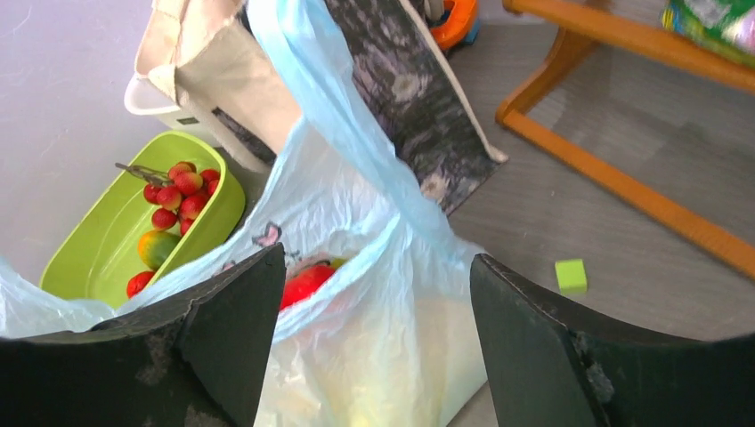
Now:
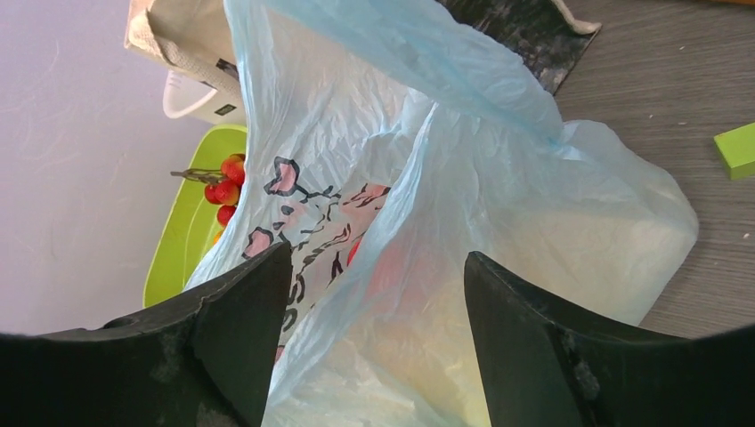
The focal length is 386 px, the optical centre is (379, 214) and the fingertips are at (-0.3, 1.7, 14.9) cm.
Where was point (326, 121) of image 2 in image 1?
[312, 209]
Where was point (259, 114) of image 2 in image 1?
[273, 191]
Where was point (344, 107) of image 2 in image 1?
[326, 204]
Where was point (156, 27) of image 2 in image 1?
[178, 78]
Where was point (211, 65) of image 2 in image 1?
[210, 113]
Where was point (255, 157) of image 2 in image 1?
[255, 217]
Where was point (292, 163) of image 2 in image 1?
[278, 228]
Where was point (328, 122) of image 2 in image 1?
[312, 210]
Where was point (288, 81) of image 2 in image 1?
[298, 177]
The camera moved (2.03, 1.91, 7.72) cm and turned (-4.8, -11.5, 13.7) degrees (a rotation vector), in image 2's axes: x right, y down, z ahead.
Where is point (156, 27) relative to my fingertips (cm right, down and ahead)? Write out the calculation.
Match in image 1: (178, 78)
Lens distortion: small
Without the rotation = (178, 78) rotated by (4.8, 11.5, -13.7) degrees = (236, 95)
Parallax in x = 236 - 156 = 80 px
Pixels from centre = 236 - 379 = -143 px
Depth = (focal length * move right - pixels from centre * move ahead) / parallax = (386 * 2.03 - (-143) * 7.72) / 80 = (783.58 - (-1103.96)) / 80 = 1887.54 / 80 = 23.6 cm
Right of the camera: about -13.9 cm
Down from the camera: about -11.6 cm
Offset = (right, down, depth) - fingertips = (-13.9, -11.6, 23.6) - (-0.3, 1.7, 14.9) = (-13.6, -13.3, 8.7) cm
Would the fingertips close on that exact spot? no
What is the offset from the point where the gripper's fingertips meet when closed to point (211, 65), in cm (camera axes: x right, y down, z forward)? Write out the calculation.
Match in image 1: (210, 113)
Lens distortion: small
Without the rotation = (210, 113) rotated by (4.8, 11.5, -13.7) degrees = (271, 119)
Parallax in x = 271 - 211 = 60 px
Pixels from centre = 271 - 379 = -108 px
Depth = (focal length * move right - pixels from centre * move ahead) / parallax = (386 * 2.03 - (-108) * 7.72) / 60 = (783.58 - (-833.76)) / 60 = 1617.34 / 60 = 27.0 cm
Right of the camera: about -11.9 cm
Down from the camera: about -10.6 cm
Offset = (right, down, depth) - fingertips = (-11.9, -10.6, 27.0) - (-0.3, 1.7, 14.9) = (-11.6, -12.3, 12.1) cm
Would the fingertips close on that exact spot? no
